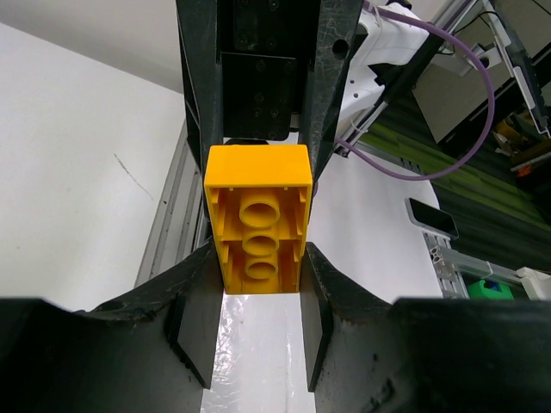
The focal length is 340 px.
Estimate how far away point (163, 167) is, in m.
0.555
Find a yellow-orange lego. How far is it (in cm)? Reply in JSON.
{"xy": [256, 184], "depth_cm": 9.9}
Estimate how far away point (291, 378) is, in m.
0.448
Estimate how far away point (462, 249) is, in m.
2.513
